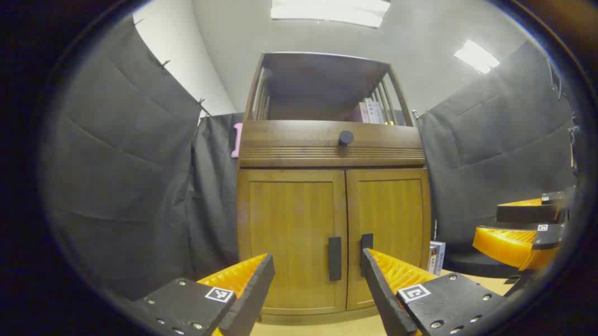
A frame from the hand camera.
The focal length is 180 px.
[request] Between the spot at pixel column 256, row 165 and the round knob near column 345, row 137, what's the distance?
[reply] The vector from the spot at pixel column 256, row 165 to the round knob near column 345, row 137 has a length of 0.222 m.
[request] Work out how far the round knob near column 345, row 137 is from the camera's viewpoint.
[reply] The distance from the camera to the round knob near column 345, row 137 is 0.401 m.
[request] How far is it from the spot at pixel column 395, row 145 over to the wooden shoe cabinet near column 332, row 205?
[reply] The actual distance between the spot at pixel column 395, row 145 and the wooden shoe cabinet near column 332, row 205 is close to 0.252 m.
